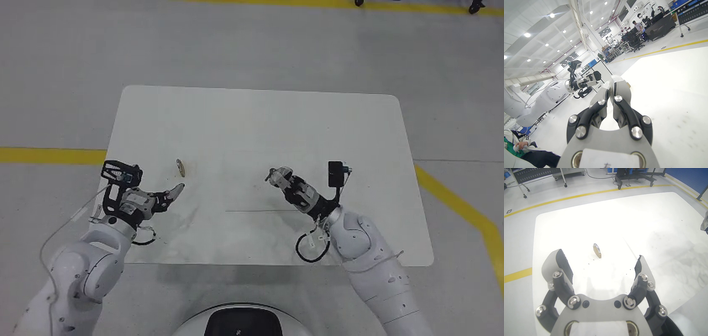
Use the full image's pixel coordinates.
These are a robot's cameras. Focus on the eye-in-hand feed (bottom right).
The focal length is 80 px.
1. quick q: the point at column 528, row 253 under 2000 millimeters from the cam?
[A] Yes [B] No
[A]
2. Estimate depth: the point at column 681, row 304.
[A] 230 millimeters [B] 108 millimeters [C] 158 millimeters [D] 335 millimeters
[A]
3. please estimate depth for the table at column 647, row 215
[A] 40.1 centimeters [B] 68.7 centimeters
[A]
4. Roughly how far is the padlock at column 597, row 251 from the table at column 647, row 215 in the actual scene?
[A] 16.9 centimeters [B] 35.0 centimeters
[B]
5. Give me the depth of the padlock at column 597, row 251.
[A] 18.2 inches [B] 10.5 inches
[B]
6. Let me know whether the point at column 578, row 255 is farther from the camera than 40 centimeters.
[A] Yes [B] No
[B]
